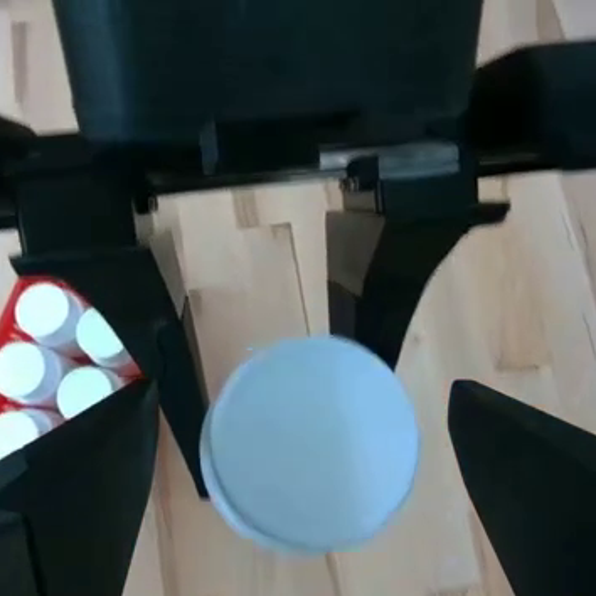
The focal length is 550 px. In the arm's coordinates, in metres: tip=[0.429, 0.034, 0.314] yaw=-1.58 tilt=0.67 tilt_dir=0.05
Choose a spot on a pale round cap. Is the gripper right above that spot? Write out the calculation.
Pale round cap: at (310, 441)
Where the gripper would land: (307, 403)
Offset right in the image ≈ 0.000 m
Offset up in the image ≈ -0.009 m
Image right, in the arm's axes = (cos(yaw), sin(yaw)) = (cos(-1.58), sin(-1.58)) = (-0.009, -1.000)
Image up, in the arm's axes = (-sin(yaw), cos(yaw)) = (1.000, -0.009)
Move = offset right × image right + offset up × image up = 0.000 × (-0.009, -1.000) + (-0.009) × (1.000, -0.009) = (-0.009, 0.000) m
Target = tip + move = (0.429, 0.034) + (-0.009, 0.000) = (0.420, 0.034) m
Distance to move = √((-0.009)² + 0.000²) = 0.009 m
Lined up (within 0.02 m)? 0.009 < 0.02, so yes
